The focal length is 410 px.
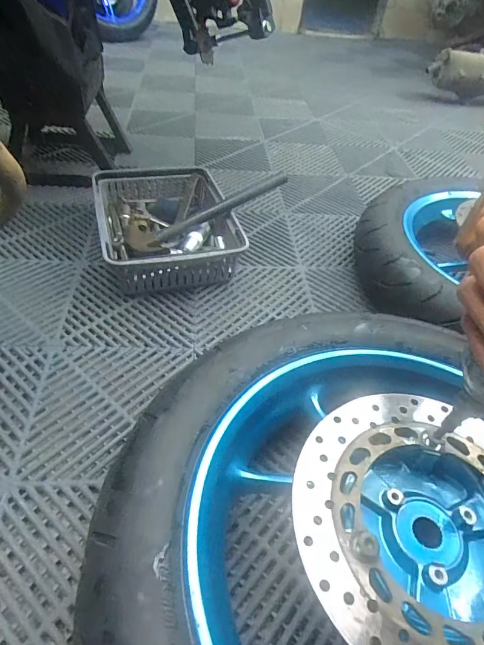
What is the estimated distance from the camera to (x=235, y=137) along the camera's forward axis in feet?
3.912

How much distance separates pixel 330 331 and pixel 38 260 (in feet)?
1.738

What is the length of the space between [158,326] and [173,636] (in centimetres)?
42.6

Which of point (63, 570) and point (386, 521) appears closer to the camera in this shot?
point (386, 521)

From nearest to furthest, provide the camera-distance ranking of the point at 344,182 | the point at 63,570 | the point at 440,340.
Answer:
the point at 63,570
the point at 440,340
the point at 344,182

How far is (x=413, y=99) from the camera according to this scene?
1.536 m

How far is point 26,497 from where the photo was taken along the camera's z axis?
17.10 inches

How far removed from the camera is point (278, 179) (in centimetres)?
101.5

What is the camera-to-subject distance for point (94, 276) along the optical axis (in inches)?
27.56

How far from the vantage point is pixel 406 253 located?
0.615m

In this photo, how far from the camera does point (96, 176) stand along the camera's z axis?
2.563 ft

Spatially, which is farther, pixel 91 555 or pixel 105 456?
pixel 105 456

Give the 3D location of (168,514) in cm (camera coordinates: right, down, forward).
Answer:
(-5.6, 14.7, 31.1)

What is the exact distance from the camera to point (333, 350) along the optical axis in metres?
0.451

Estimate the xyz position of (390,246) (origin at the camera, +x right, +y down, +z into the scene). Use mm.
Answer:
(233, -119, 639)

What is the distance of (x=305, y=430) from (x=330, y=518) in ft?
0.668

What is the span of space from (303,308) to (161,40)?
1872 millimetres

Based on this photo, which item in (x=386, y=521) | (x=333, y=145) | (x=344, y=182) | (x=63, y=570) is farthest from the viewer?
(x=333, y=145)

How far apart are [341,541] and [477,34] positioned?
2230 mm

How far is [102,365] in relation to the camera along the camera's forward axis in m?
0.565

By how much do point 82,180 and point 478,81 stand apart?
4.489ft

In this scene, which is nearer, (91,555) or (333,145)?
(91,555)

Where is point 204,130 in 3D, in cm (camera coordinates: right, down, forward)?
(-11.1, -57.1, 121.1)
